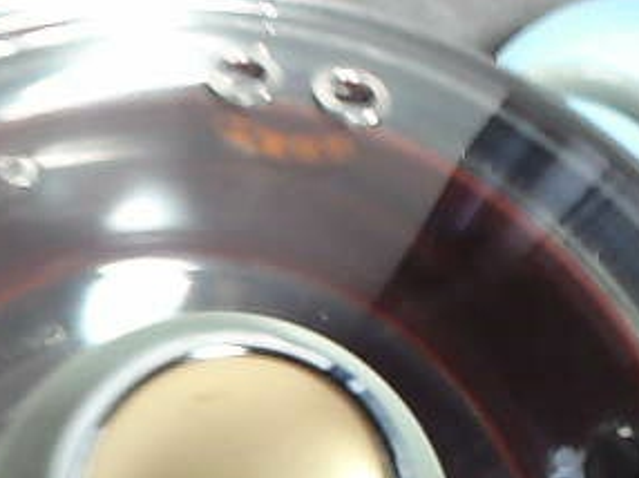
For the surface at (112, 3) and the surface at (3, 438), which is farther from the camera?
The surface at (112, 3)
For the surface at (141, 161) and the surface at (34, 403), which is farther from the camera?
The surface at (141, 161)
For the surface at (86, 52) and the surface at (602, 90), which is farther from the camera?
The surface at (602, 90)
Find the distance between the surface at (3, 438) and the surface at (112, 3). Report lengths in cm.
Approximately 11.0 centimetres
Need depth of the surface at (309, 110) from the camera. Report lengths in cm.
Approximately 22.8 centimetres
